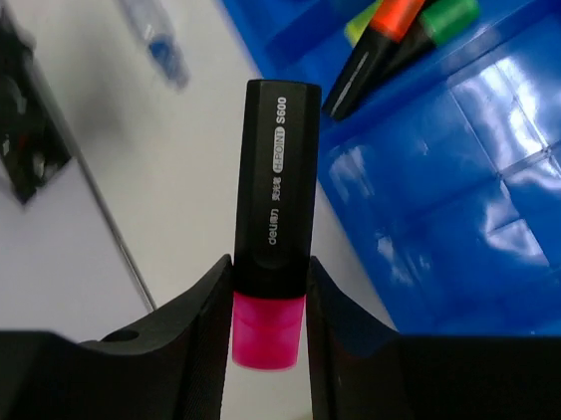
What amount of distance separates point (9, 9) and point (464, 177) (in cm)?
55.7

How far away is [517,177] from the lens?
276mm

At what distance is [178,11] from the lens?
0.386 m

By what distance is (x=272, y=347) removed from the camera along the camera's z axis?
13.5 cm

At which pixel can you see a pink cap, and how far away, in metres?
(267,332), 0.133 metres

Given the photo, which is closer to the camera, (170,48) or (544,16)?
(544,16)

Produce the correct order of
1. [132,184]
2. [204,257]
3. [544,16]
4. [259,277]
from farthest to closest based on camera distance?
1. [132,184]
2. [204,257]
3. [544,16]
4. [259,277]

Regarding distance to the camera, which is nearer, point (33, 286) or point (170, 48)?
point (170, 48)

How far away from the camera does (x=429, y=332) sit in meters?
0.301

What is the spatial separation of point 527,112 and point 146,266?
1.261ft

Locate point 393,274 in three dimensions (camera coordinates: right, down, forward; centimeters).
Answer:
(9.1, 5.2, 31.2)

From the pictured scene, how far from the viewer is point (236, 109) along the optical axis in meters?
0.369

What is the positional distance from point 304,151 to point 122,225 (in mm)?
371

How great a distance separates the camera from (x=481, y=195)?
0.286 metres

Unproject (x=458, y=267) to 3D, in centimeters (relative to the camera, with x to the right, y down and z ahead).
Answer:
(13.8, 4.4, 29.7)

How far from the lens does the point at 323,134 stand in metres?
0.307

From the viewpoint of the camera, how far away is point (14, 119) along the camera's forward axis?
284mm

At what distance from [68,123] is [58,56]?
7.9 cm
